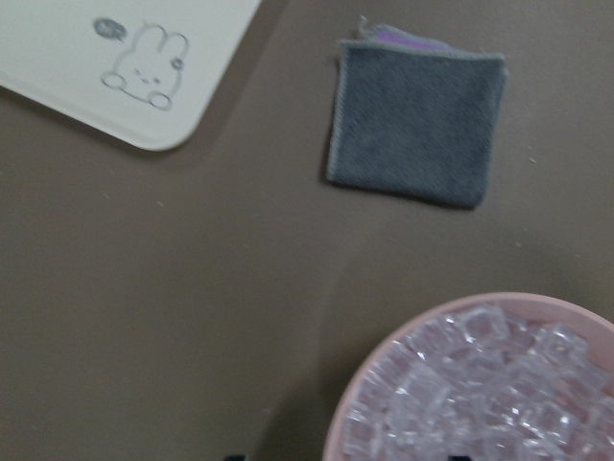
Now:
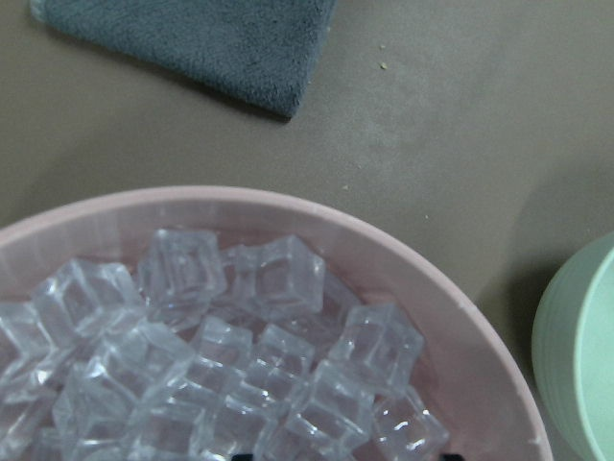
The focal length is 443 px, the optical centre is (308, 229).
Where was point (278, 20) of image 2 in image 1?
[463, 151]
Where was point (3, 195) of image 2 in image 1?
[326, 280]
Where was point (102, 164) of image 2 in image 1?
[373, 254]
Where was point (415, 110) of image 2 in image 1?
[558, 185]
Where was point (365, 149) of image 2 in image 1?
[527, 217]
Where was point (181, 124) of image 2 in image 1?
[412, 223]
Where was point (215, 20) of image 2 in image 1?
[425, 159]
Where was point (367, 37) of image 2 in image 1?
[517, 143]
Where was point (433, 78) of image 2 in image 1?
[566, 160]
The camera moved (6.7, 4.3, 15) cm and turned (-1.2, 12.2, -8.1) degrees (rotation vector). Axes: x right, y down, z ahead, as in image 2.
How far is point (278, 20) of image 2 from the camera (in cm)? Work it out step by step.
Same point in image 1: (463, 151)
Lens distortion: small
With the camera's turn undone = (463, 151) rotated by (1.2, -12.2, 8.1) degrees = (373, 161)
Disparity in y = 161 - 20 = 141 px
Pixels from centre = 161 - 229 = -68 px
Depth = (focal length * move down - pixels from centre * move ahead) / disparity = (443 * 4.3 - (-68) * 15) / 141 = (1904.9 - (-1020)) / 141 = 2924.9 / 141 = 20.7 cm
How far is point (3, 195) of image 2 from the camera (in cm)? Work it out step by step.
Same point in image 1: (326, 280)
Lens distortion: small
With the camera's turn undone = (326, 280) rotated by (1.2, -12.2, 8.1) degrees = (224, 267)
Disparity in x = 224 - 3 = 221 px
Pixels from centre = 224 - 308 = -84 px
Depth = (focal length * move right - pixels from centre * move ahead) / disparity = (443 * 6.7 - (-84) * 15) / 221 = (2968.1 - (-1260)) / 221 = 4228.1 / 221 = 19.1 cm
